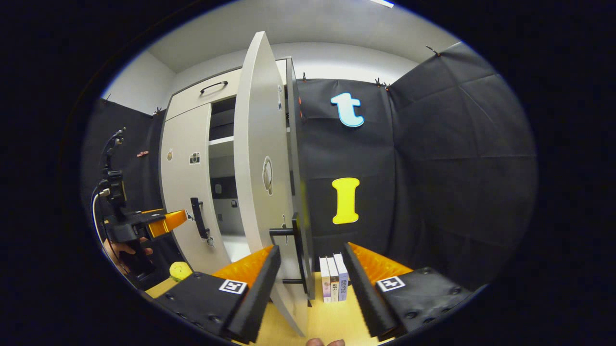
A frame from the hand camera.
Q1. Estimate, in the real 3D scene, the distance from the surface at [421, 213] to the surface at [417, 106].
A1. ~63.8cm

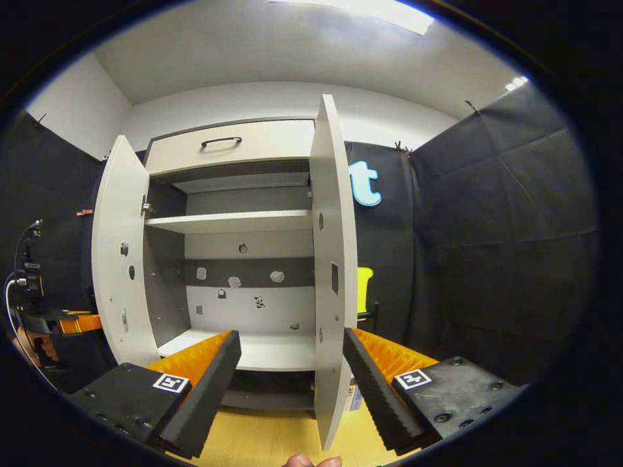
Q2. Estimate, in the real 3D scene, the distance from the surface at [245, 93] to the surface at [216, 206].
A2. ~140.5cm

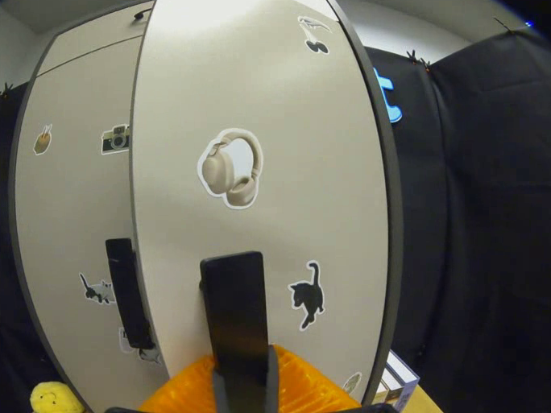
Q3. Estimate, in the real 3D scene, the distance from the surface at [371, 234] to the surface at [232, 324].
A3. ~15.2cm

